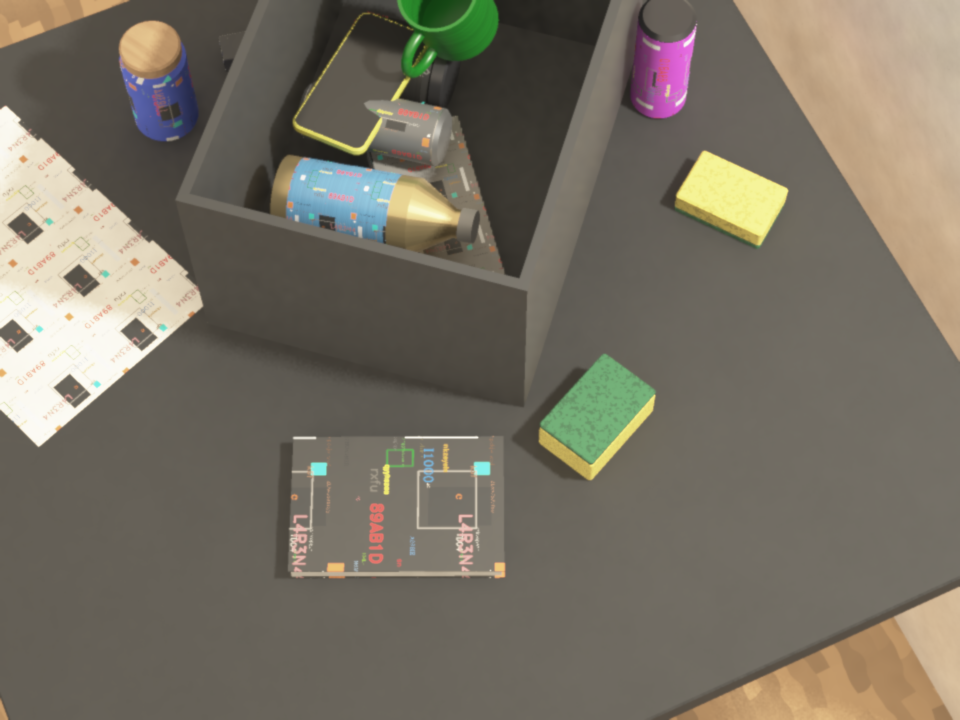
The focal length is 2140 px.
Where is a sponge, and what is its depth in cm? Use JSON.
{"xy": [596, 416], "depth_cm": 186.4}
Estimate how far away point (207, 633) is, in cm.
182.0
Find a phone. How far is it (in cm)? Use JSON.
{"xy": [357, 84], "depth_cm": 195.2}
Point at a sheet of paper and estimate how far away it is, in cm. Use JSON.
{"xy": [72, 287], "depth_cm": 196.9}
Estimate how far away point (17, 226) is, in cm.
199.8
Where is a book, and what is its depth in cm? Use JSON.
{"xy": [397, 507], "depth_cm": 185.3}
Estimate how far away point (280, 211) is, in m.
1.90
